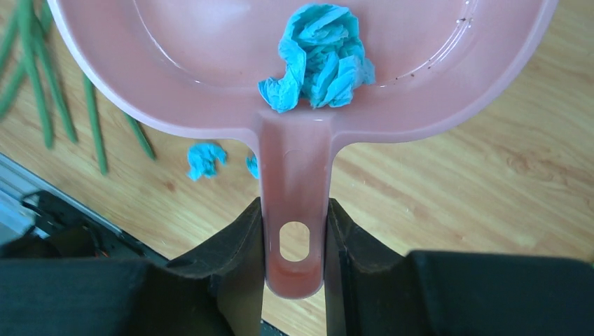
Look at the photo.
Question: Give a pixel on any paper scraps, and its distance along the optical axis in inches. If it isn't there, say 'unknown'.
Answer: (318,59), 4.2 inches

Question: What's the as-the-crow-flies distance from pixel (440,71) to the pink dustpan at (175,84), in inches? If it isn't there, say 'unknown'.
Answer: around 3.7 inches

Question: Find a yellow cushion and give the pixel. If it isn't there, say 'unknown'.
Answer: unknown

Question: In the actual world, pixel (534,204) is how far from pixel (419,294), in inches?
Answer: around 14.4 inches

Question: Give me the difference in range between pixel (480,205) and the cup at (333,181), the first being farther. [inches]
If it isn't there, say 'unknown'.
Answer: unknown

